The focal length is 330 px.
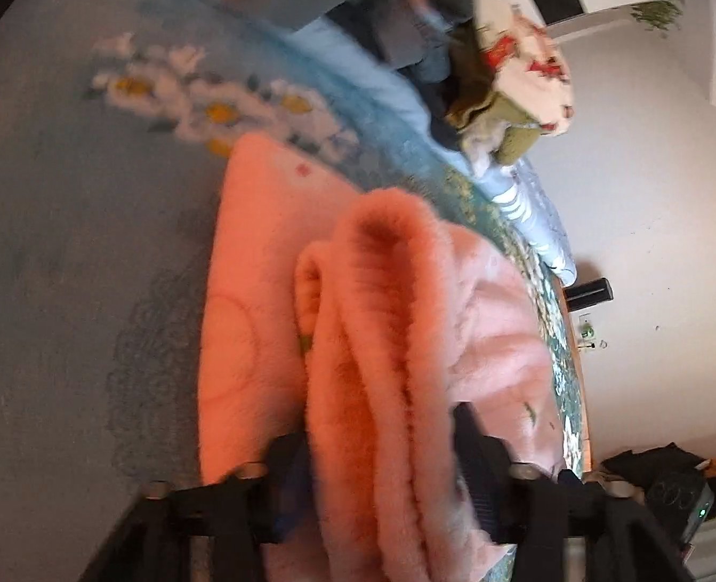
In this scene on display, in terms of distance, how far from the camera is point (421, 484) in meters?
0.082

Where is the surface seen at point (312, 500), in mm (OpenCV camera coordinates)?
(-16, 66, 89)

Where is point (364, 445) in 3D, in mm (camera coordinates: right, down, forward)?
(2, 48, 94)

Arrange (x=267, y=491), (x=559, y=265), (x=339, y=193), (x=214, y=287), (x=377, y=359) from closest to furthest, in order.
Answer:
1. (x=267, y=491)
2. (x=377, y=359)
3. (x=214, y=287)
4. (x=339, y=193)
5. (x=559, y=265)

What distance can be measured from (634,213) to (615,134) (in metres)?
0.690

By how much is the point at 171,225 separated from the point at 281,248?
63mm

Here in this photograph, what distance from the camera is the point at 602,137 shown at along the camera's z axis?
1.748m

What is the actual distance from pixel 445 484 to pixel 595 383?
84.56 inches

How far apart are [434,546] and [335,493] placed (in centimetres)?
3.6

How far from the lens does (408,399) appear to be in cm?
9.2

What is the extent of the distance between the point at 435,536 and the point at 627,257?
2.256 metres

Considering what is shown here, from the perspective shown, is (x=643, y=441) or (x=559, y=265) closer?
(x=559, y=265)

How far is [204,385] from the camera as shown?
0.108 meters

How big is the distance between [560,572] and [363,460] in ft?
0.221

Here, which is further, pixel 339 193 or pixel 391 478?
pixel 339 193

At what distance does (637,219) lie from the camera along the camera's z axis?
60.40 inches

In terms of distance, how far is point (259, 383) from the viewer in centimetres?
10.6

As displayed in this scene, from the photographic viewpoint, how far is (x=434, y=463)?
0.276 feet

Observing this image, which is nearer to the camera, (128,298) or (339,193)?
(128,298)

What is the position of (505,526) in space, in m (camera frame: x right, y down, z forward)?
(0.034, 0.055, 0.057)

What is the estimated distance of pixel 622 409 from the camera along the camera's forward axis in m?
1.442

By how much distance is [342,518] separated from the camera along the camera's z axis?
3.34 inches

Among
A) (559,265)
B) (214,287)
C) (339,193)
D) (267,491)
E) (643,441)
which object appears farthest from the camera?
(643,441)
